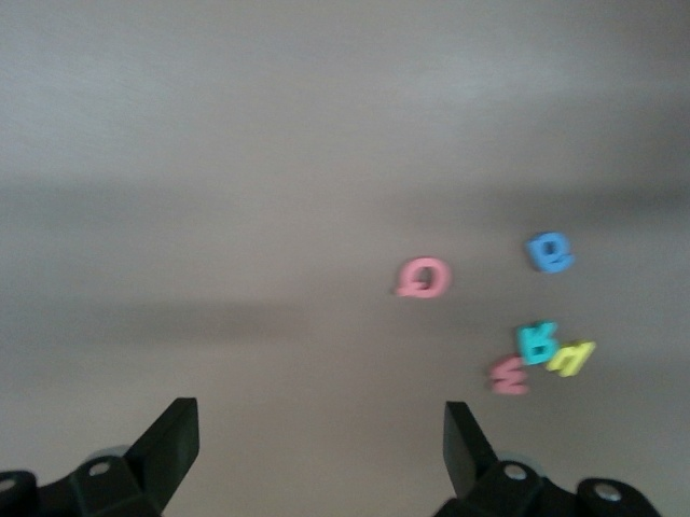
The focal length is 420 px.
Depth to the spot at (474, 232), please.
[1] 47.4 centimeters
[2] 31.4 centimeters
2
What's the z-distance of the spot at (161, 280) from the camera?
[1] 16.2 centimeters
[2] 4.6 centimeters
[3] 30.2 centimeters
[4] 8.7 centimeters
3
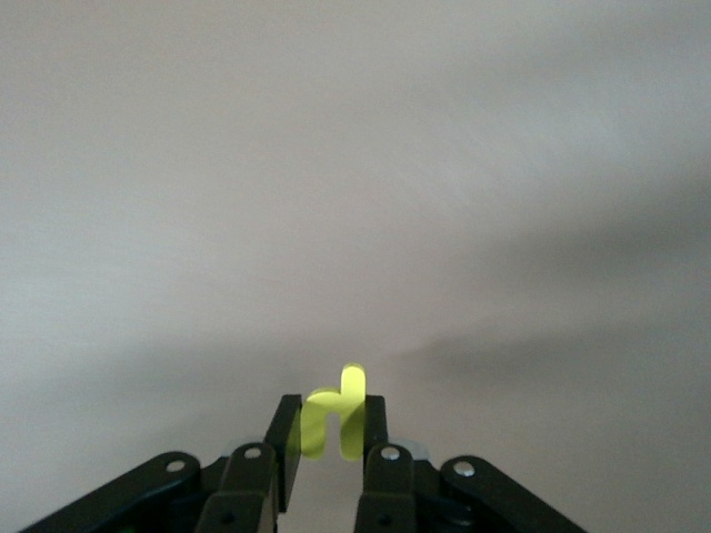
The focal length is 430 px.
Depth to the spot at (158, 496), please.
[1] 4.1 centimeters
[2] 6.4 centimeters
[3] 9.9 centimeters
3
What's the z-distance of the spot at (484, 31) from the camera?
[1] 14.7 centimeters
[2] 23.5 centimeters
2
